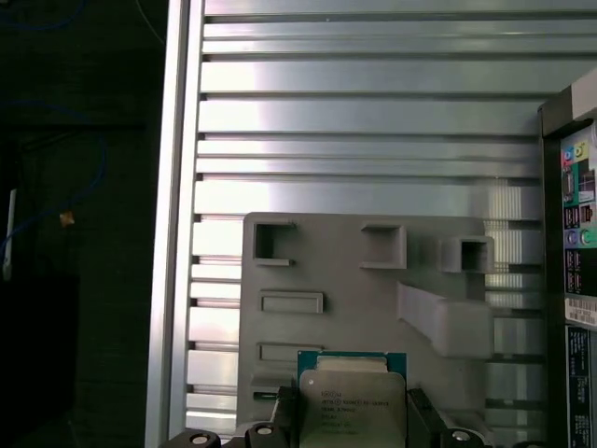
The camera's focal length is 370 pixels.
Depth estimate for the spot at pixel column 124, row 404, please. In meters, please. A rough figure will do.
1.15 meters.

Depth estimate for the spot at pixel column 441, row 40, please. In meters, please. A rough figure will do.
0.35 meters.

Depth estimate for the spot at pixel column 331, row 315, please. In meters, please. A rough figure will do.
0.33 meters.

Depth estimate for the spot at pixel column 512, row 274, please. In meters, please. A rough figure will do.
0.33 meters.

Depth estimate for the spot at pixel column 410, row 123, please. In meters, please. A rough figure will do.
0.34 meters.

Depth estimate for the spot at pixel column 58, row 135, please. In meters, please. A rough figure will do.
1.24 meters.

